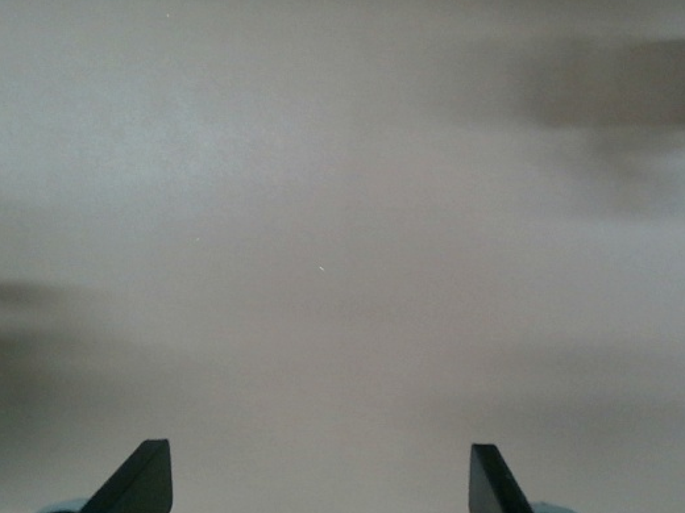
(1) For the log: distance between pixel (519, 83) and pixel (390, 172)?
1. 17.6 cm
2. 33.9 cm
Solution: 1.
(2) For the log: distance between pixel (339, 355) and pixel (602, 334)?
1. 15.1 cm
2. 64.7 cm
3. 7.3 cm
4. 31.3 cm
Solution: 4.
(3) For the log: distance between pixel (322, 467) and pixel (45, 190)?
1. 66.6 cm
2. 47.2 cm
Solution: 2.
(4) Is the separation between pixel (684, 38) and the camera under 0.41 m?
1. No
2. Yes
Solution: 1.
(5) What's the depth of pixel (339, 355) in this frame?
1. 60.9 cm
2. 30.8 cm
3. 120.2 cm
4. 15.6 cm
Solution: 1.
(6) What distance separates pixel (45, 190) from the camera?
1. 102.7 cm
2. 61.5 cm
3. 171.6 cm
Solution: 2.
